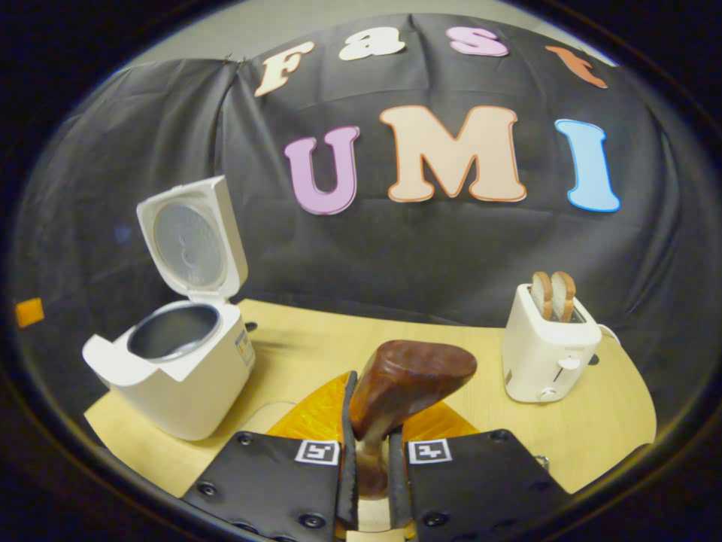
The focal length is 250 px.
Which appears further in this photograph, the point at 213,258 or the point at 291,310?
the point at 291,310

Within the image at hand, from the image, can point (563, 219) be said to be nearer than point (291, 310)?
Yes

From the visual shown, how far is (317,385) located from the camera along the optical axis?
0.40 metres

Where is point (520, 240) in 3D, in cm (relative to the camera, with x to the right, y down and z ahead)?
(40.6, -9.2, 51.5)

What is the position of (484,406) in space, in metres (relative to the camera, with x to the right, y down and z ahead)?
(0.206, 0.259, 0.306)

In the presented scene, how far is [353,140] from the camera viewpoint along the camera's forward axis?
56.9 cm

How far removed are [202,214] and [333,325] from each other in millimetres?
430

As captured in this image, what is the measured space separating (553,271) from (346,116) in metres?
0.73

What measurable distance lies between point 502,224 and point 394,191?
0.29 meters

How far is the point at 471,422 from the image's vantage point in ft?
0.92

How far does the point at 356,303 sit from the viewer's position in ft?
2.43

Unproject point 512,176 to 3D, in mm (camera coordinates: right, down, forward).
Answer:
(377, -274, 477)

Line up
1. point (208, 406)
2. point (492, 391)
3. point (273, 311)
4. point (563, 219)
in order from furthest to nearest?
point (273, 311) > point (563, 219) > point (492, 391) > point (208, 406)

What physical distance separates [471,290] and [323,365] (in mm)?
435

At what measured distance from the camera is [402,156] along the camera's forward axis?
1.789 feet

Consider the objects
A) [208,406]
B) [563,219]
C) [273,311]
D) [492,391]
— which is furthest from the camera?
[273,311]

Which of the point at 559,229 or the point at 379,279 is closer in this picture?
the point at 559,229

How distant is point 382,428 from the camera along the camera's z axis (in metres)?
0.07

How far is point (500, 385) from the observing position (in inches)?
13.58

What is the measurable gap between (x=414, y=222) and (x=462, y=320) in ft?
1.11

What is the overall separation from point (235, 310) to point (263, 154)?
0.61m

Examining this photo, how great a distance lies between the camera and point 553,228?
1.515 feet

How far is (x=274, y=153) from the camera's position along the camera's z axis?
2.143 feet
